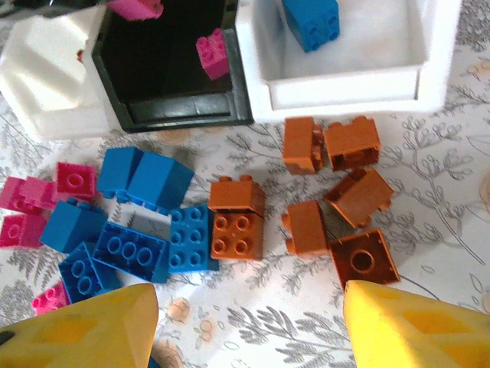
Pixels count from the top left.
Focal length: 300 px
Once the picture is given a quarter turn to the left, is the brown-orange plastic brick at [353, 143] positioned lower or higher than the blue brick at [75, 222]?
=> higher
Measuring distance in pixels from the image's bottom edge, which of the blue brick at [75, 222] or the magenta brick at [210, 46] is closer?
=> the blue brick
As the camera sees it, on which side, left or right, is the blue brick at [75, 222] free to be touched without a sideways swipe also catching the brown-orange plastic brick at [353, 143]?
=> left
